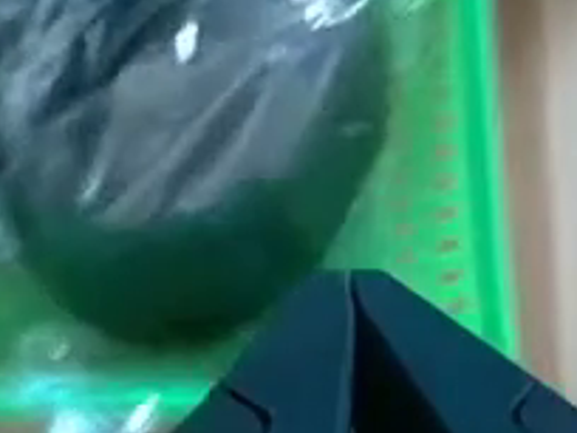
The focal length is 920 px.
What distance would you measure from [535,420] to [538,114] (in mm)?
198

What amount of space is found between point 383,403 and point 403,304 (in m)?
0.01

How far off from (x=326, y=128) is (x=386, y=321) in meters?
0.11

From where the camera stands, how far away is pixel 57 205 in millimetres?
187

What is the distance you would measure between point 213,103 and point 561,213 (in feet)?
0.37

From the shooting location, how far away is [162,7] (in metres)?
0.19

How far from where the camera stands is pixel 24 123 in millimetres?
184

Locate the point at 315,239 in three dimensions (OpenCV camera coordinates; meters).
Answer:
(0.006, 0.005, 0.201)

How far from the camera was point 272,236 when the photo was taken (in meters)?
0.19

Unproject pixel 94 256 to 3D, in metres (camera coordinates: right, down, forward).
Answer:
(-0.040, 0.008, 0.188)

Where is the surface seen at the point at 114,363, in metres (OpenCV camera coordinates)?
(-0.039, 0.033, 0.208)

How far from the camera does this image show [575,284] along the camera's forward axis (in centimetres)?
24.9

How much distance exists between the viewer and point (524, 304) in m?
0.25

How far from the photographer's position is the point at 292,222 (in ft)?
0.64

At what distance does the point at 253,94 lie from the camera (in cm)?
18.6

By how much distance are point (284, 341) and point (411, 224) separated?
0.461 feet

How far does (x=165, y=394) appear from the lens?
0.582 feet

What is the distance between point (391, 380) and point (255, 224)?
0.363ft
